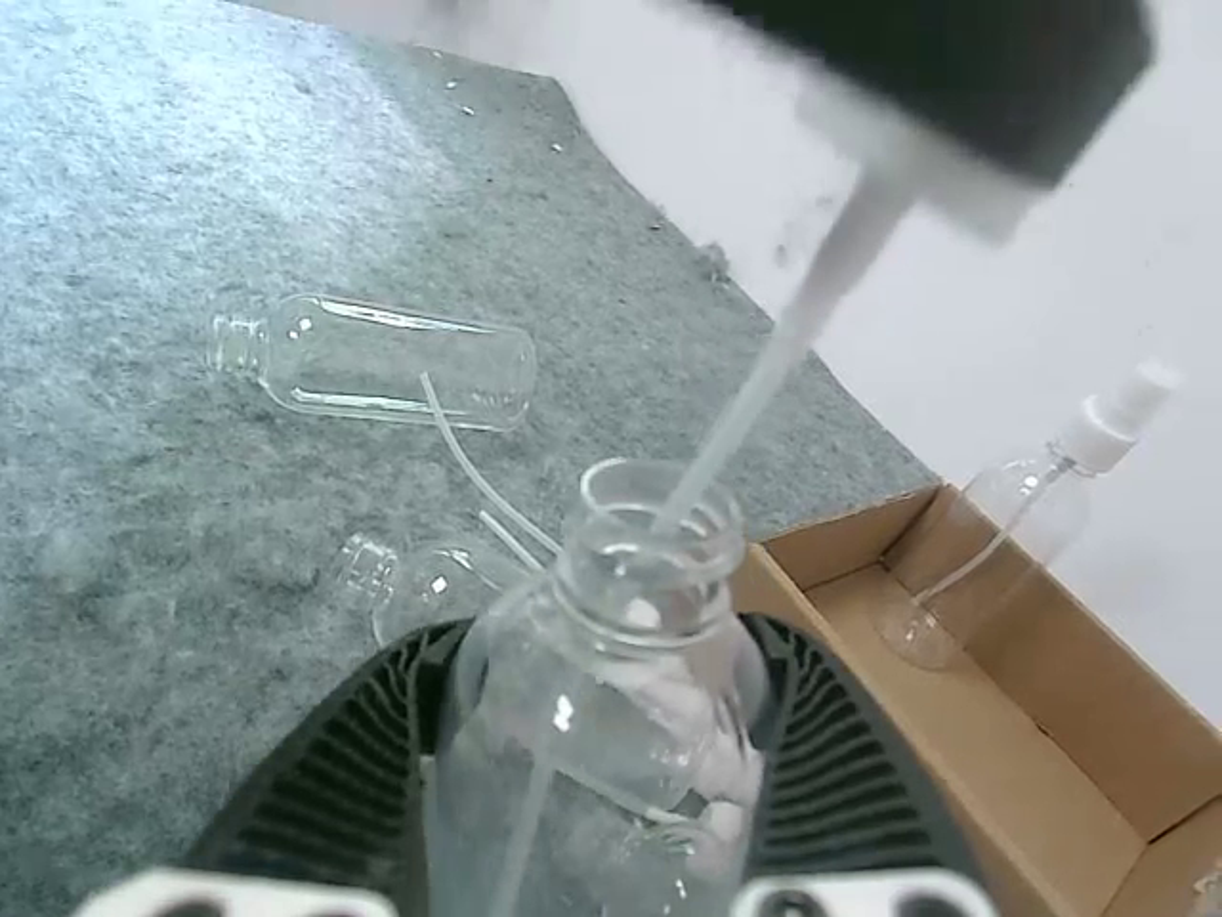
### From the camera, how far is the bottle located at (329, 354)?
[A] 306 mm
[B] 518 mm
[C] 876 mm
[A]

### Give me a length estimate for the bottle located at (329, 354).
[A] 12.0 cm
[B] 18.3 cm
[A]

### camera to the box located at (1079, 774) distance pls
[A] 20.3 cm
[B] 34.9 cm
[B]

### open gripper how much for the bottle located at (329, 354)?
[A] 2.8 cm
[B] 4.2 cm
[B]

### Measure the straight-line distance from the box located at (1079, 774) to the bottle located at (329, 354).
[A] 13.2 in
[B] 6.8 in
[A]

